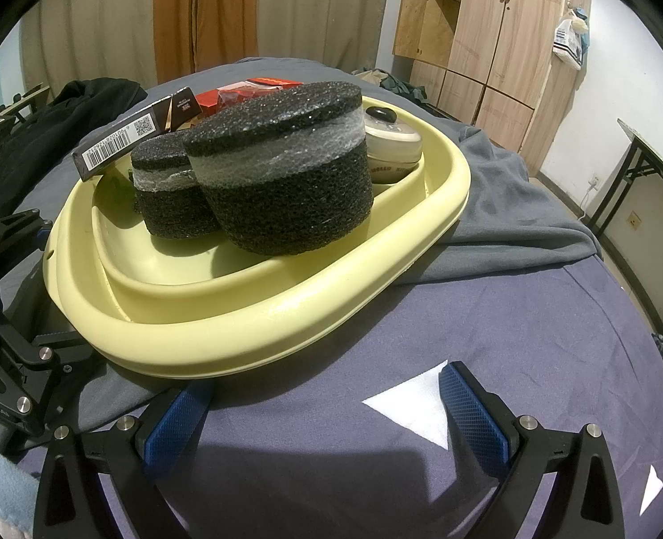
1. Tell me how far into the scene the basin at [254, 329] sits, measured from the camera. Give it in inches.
2.8 inches.
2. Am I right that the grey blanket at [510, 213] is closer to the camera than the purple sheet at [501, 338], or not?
No.
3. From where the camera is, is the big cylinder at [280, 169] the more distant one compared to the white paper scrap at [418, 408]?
No.
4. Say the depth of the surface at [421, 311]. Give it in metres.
0.139 metres.
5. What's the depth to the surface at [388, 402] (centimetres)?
10.8 centimetres.
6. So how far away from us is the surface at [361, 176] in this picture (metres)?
0.096 metres.
